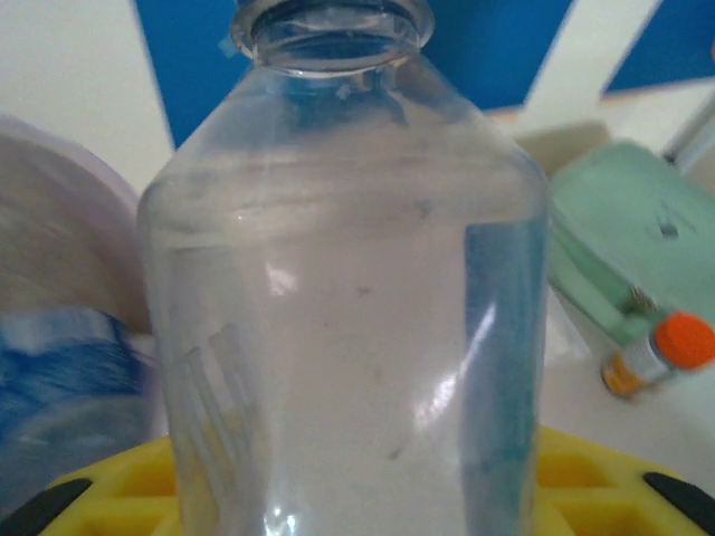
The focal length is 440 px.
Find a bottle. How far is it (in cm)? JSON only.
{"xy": [678, 346], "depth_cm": 39.4}
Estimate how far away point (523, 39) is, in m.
0.463
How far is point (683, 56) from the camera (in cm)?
58.5
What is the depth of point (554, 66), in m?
0.511
